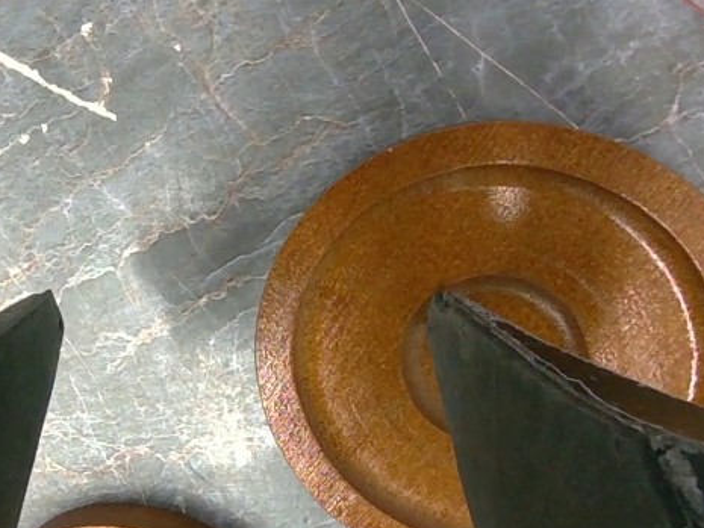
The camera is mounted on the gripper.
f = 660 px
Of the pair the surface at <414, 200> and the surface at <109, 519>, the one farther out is the surface at <109, 519>.
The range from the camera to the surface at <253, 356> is one hundred seventy-two millimetres.
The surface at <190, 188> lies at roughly one hundred sixty-three millimetres from the camera.
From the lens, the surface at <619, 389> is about ninety-seven millimetres away.
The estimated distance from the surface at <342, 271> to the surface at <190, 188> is forty-four millimetres.
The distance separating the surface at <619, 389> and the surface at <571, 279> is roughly sixty millimetres.
